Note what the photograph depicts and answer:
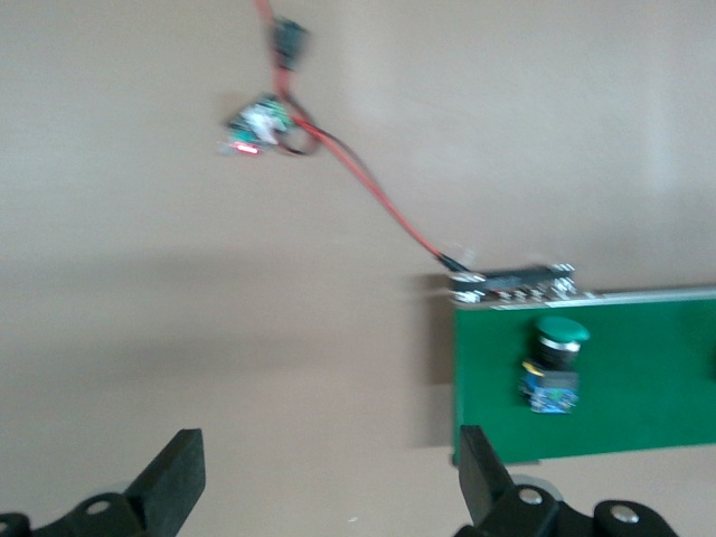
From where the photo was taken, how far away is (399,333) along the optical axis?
44.0 centimetres

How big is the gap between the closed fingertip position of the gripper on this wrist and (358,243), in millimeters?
270

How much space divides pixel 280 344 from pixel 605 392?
0.309 metres

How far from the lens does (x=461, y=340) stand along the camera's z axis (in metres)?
0.375

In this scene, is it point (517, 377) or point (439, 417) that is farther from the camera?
point (439, 417)

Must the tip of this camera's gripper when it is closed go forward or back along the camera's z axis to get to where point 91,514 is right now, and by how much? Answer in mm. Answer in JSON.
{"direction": "back", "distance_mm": 64}

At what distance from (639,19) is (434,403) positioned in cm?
42.0

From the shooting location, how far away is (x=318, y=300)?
1.397 feet

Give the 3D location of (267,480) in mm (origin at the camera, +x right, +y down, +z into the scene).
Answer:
(-99, 220, 457)

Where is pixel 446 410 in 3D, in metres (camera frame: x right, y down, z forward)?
(0.091, 0.145, 0.461)

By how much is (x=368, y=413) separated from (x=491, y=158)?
0.935ft

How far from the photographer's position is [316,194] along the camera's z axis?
406 mm

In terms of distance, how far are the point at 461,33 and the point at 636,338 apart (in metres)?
0.317

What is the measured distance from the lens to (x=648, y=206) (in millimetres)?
436

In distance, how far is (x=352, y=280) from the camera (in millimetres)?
425

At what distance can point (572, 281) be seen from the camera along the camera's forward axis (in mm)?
443

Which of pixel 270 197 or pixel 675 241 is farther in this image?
pixel 675 241

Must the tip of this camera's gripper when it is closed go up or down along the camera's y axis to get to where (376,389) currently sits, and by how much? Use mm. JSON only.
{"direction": "down", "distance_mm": 58}

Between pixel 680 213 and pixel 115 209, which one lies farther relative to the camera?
pixel 680 213

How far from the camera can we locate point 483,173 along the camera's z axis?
1.365 feet

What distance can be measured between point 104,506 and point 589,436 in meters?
0.414

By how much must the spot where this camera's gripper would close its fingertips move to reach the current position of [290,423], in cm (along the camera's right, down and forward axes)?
(-6.3, 9.3, 28.3)

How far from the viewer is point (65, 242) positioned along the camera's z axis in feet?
1.295

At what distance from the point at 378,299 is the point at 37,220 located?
1.056 feet

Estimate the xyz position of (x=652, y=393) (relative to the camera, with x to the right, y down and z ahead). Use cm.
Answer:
(27.0, 11.1, 39.8)
